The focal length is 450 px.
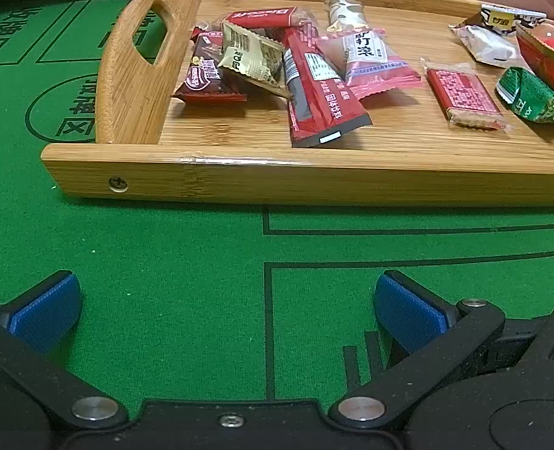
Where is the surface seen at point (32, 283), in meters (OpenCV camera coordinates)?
(-0.092, 0.025, 0.155)

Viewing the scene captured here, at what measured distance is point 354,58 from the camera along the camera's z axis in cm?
23.1

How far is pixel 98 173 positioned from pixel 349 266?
0.105 meters

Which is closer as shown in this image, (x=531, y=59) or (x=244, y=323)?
(x=244, y=323)

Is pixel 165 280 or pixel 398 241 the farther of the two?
pixel 398 241

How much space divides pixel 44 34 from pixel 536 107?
0.364 metres

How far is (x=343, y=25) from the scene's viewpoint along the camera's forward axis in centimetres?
28.4

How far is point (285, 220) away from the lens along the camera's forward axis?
188 millimetres

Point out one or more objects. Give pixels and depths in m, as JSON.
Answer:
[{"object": "green pouch", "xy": [531, 96], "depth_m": 0.231}, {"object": "red biscuit pack", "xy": [467, 96], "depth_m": 0.241}, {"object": "long red bar", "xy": [318, 88], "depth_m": 0.218}, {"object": "bamboo tray", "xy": [356, 173], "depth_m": 0.176}, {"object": "pink packet", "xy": [368, 57], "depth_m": 0.231}]

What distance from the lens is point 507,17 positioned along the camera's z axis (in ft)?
0.916

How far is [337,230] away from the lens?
0.610ft

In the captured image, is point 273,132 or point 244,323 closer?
point 244,323

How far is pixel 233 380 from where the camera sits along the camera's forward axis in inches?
5.45

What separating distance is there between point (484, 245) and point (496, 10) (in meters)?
0.200

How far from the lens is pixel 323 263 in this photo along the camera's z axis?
17.4 centimetres

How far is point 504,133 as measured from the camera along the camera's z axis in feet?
0.755

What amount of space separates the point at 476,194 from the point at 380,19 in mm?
208

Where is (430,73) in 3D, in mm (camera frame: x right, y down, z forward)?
(96, -90, 258)
